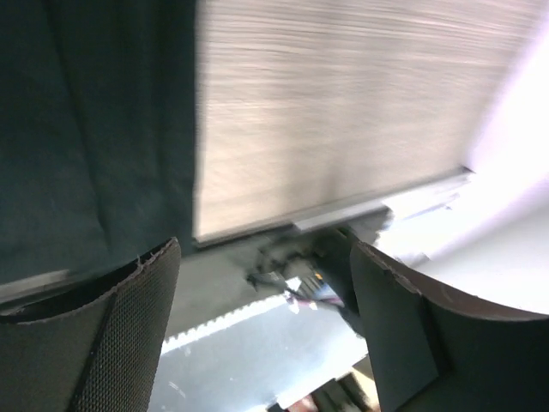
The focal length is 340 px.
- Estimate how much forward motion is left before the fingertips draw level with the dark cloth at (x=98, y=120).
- 3.1 in
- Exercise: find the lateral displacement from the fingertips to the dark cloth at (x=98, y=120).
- left by 3.8 in
